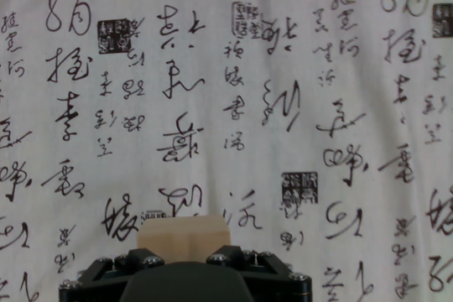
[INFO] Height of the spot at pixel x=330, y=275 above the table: 0 millimeters
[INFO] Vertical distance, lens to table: 340 millimeters
